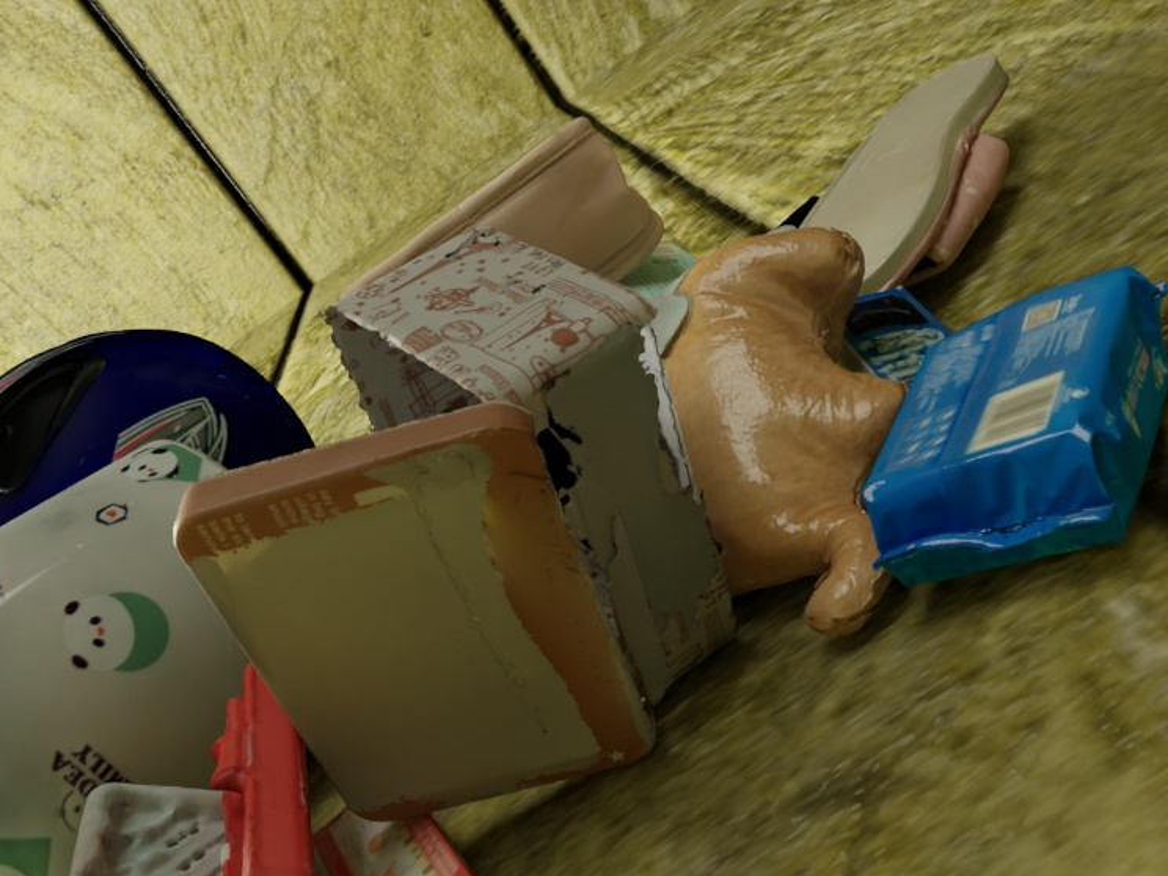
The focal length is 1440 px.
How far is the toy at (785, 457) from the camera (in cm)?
63.4
